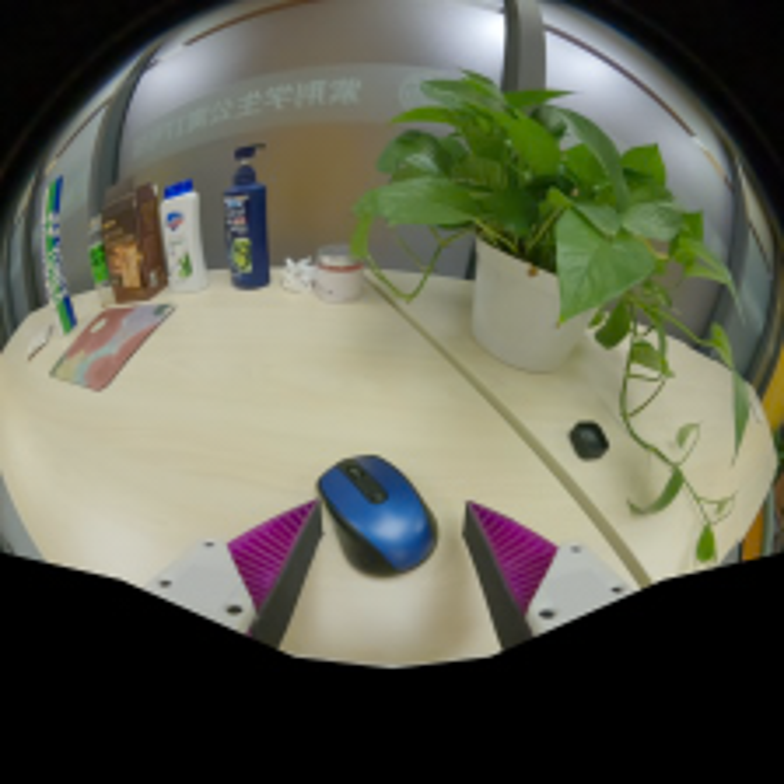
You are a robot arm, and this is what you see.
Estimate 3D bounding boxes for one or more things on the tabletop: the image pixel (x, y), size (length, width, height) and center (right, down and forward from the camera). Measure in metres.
- blue computer mouse: [386, 526]; [0.084, 0.053, 0.038]; [-0.011, 0.082, 0.189] m

